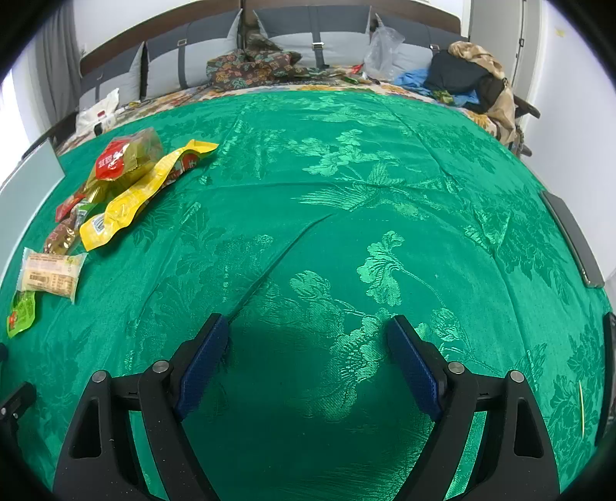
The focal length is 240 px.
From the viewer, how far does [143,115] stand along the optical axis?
0.652m

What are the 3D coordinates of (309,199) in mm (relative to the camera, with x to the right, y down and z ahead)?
(3, -42, 174)

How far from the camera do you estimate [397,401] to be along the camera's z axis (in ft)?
0.297

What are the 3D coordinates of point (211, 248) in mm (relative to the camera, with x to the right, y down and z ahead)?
(-61, -4, 146)

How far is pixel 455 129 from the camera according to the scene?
302 mm

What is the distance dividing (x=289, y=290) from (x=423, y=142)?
0.258 meters

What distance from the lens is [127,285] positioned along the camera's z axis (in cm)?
12.8

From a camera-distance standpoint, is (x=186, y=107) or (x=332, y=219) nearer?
(x=332, y=219)

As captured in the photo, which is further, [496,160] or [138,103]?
[138,103]

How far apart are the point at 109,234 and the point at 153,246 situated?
41 millimetres

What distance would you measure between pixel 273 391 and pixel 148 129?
0.881ft

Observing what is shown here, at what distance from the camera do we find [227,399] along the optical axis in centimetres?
9.2

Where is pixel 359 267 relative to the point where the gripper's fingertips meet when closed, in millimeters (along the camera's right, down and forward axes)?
(31, -29, 7)

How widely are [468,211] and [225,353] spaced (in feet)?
0.692

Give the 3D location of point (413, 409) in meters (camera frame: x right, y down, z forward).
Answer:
(0.052, 0.073, 0.087)

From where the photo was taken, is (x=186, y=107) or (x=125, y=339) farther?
(x=186, y=107)

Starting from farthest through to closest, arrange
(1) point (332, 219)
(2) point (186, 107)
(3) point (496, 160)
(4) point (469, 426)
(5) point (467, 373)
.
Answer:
1. (2) point (186, 107)
2. (3) point (496, 160)
3. (1) point (332, 219)
4. (5) point (467, 373)
5. (4) point (469, 426)

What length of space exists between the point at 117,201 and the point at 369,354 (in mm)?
217

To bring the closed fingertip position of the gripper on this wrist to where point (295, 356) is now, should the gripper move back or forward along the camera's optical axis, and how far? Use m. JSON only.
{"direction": "back", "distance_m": 0.023}

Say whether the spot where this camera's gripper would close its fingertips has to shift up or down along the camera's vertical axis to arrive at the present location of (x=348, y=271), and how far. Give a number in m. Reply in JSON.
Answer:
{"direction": "up", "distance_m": 0.027}

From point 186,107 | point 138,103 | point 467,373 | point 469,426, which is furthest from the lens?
point 138,103

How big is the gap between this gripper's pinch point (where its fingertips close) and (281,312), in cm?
1.7

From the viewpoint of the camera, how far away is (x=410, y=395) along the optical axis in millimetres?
91

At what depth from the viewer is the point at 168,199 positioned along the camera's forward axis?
0.180 meters

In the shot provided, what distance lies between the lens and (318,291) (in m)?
0.128

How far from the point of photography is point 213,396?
92 mm

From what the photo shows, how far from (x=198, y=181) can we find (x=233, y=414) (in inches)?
7.38
